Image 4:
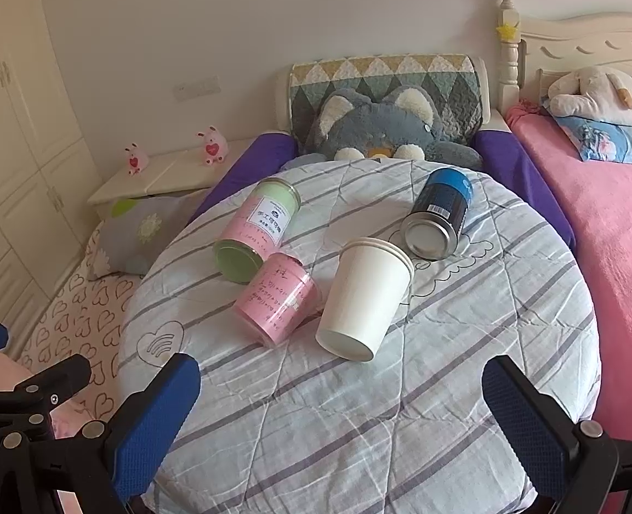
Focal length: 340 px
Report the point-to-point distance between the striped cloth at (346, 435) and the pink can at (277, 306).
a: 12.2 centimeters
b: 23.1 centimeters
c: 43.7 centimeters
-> a
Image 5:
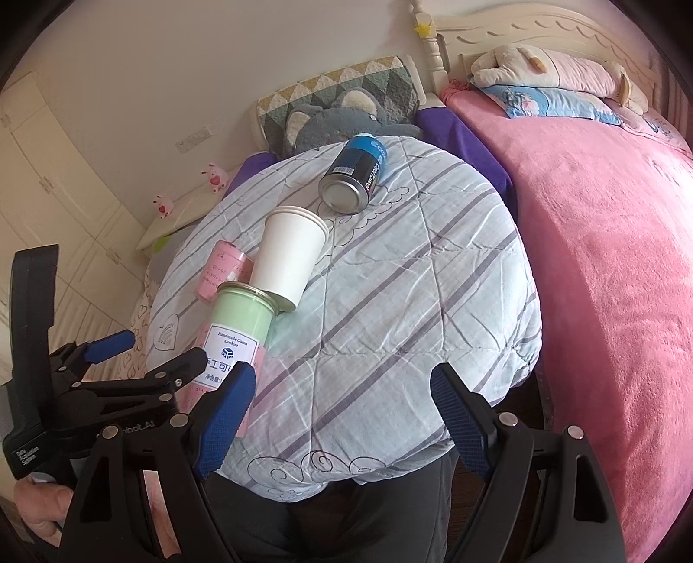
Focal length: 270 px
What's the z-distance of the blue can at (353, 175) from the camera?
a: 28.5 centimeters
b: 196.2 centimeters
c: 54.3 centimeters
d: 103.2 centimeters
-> a
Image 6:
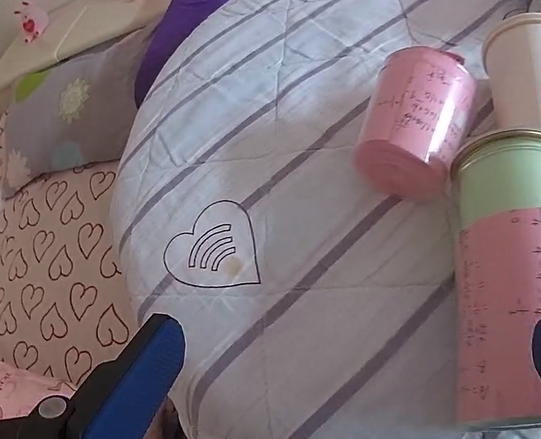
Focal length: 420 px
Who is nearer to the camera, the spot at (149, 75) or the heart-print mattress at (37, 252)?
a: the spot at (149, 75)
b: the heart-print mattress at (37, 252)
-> a
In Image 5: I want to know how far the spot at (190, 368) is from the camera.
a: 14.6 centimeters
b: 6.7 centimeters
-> a
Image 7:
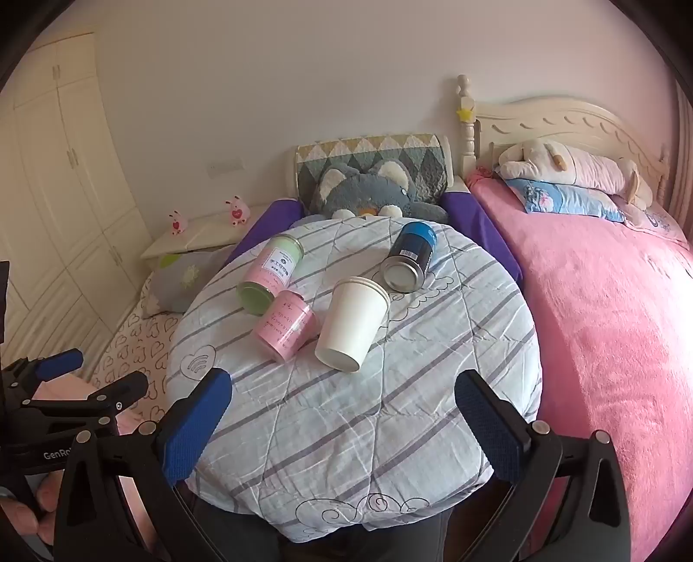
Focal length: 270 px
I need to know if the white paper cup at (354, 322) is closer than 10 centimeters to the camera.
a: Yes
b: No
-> b
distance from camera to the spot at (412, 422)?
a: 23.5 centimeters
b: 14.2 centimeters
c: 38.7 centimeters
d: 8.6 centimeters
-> a
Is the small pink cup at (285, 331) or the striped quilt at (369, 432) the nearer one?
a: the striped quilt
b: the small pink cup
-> a
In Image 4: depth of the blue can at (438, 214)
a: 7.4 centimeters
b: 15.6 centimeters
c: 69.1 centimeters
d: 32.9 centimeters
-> d
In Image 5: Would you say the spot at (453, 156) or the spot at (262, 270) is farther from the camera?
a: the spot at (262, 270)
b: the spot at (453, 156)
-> b
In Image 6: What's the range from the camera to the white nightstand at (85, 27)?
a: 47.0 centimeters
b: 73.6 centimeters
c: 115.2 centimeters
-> c
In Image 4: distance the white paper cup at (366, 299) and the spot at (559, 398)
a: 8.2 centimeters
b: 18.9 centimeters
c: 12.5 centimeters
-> b
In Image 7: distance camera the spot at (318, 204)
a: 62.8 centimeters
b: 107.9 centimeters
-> b
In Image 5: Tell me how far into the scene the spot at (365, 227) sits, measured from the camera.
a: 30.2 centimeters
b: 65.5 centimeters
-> a
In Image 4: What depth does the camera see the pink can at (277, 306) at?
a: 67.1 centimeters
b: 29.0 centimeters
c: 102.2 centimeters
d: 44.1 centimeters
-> b
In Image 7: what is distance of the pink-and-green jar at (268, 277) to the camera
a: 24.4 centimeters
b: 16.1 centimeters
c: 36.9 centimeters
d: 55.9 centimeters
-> c
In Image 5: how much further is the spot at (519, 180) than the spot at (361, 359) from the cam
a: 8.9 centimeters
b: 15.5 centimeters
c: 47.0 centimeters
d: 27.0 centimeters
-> d
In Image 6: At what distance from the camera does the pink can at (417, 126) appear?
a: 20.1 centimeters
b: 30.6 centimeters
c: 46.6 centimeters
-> a
